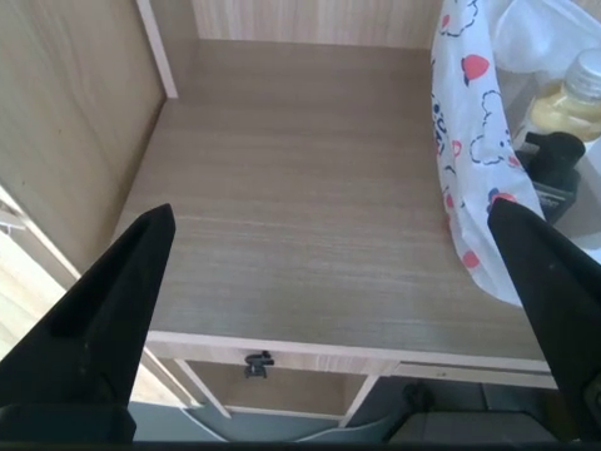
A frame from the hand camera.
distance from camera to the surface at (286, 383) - 35.6 inches.
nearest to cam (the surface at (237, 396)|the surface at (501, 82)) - The surface at (501, 82).
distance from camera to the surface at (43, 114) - 13.4 inches.
